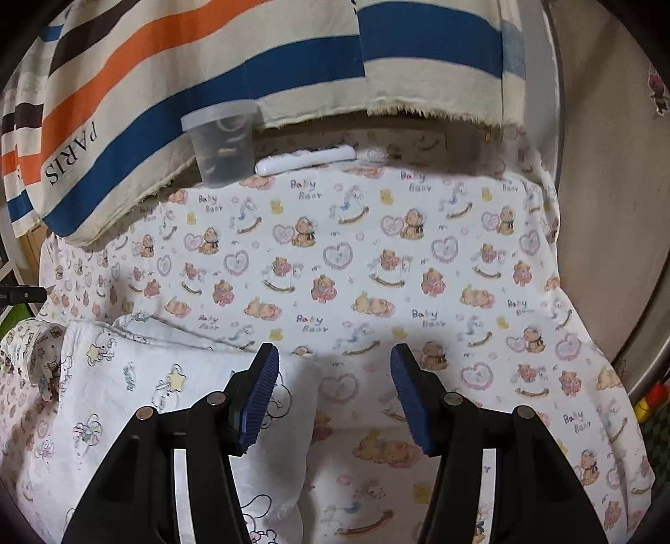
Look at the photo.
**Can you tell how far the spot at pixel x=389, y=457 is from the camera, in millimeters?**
155 mm.

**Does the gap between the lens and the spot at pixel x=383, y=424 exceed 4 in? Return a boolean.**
True

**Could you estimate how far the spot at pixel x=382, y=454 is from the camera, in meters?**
I'd estimate 0.158 m.

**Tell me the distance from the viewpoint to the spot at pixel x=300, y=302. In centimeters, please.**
I'd estimate 30.4 cm.

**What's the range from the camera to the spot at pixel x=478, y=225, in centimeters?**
Maybe 28.1 cm.

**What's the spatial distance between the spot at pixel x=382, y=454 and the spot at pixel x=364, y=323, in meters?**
I get 0.147 m.

